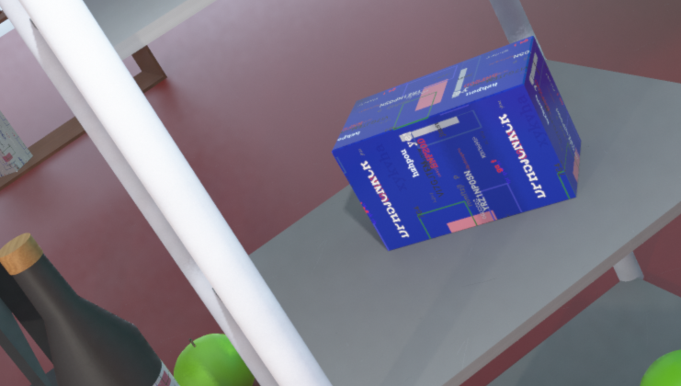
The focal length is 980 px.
What is the true 3D distance from the bottle at <90, 340> to the box at <461, 146>? A rough figure will do.

36 centimeters.

does the camera sit more than 100 centimeters from the bottle at <90, 340>

No.

What distance separates the box at <461, 146> from the camera? A rough figure will do.

56 centimeters.

What's the camera depth reading for the point at <83, 103>? A rough figure will do.

63 centimeters.

If I drew a straight line from the point at <83, 103> to the point at <678, 321>, how long would it be? A rough figure will do.

48 centimeters.

